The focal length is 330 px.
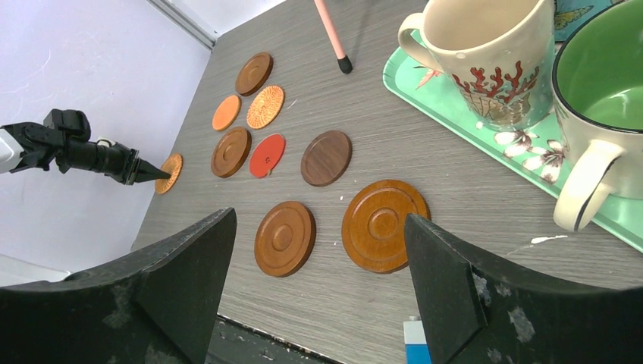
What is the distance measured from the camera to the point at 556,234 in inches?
11.06

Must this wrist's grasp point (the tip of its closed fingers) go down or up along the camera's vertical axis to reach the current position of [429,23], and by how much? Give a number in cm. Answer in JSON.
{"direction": "up", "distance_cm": 15.3}

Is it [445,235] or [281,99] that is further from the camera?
[281,99]

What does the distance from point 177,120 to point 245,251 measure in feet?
1.972

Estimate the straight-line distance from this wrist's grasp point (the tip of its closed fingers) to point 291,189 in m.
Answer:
0.363

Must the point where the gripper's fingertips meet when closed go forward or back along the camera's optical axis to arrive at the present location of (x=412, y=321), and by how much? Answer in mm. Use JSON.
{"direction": "forward", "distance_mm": 145}

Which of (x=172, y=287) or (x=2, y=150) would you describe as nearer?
(x=172, y=287)

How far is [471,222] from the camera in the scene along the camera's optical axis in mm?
327

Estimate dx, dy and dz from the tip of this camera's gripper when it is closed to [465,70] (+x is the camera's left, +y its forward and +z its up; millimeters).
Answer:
(-116, 110, 107)

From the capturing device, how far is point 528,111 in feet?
0.995

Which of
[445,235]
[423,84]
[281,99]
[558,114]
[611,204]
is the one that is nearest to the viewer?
[445,235]

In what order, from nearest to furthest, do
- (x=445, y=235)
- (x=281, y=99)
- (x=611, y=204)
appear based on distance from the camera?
(x=445, y=235), (x=611, y=204), (x=281, y=99)

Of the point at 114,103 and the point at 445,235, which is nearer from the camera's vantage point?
the point at 445,235

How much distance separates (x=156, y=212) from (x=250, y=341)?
460mm

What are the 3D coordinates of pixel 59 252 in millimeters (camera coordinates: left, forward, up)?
(596, 732, -156)

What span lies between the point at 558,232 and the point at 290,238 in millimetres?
310

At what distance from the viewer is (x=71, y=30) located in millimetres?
755

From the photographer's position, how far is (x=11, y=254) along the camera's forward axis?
2.206 feet

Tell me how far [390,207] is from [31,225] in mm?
775

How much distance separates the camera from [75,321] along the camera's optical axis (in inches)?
2.17

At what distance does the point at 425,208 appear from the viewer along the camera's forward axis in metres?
0.352

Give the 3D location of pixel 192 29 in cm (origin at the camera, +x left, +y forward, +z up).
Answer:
(39.0, 96.7, 45.8)

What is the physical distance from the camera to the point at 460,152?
0.363 meters

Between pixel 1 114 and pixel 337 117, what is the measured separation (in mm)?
697

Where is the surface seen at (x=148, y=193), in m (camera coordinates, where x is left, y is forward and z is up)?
(0.475, 0.887, -0.029)

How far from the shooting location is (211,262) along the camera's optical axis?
0.394ft

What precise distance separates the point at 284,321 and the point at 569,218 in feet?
1.092
